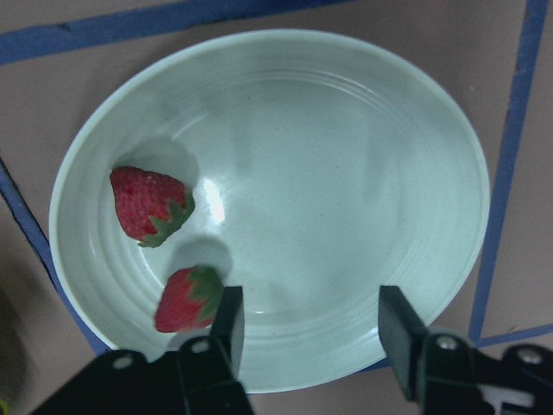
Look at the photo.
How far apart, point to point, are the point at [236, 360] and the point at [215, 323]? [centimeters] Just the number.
1.3
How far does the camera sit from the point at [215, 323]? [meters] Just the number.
0.123
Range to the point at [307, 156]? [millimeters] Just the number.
182
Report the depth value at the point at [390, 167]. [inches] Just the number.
7.5
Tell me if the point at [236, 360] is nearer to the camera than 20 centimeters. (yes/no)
Yes
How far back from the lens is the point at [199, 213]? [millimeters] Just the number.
190
